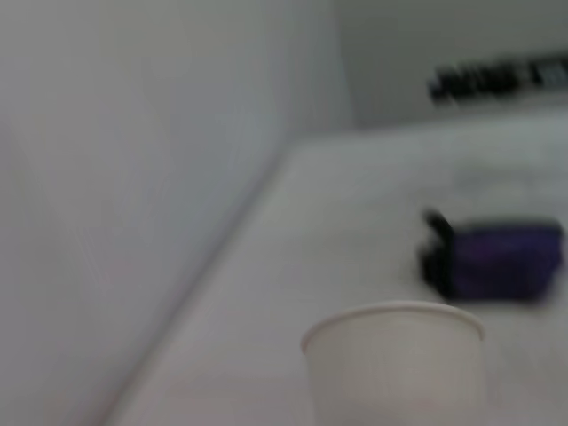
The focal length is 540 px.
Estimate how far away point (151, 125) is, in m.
0.54
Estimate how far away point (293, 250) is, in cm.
61.8
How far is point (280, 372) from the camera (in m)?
0.45
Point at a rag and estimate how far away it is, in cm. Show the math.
Position in the image: (502, 261)
Edge pixels: (487, 300), (495, 222)
Apparent span = √((495 - 487)² + (300 - 222)²) = 78 px
Physical span ≈ 6.7 cm
Distance = focal length · physical span / apparent span = 540 · 6.7 / 78 = 46.4 cm
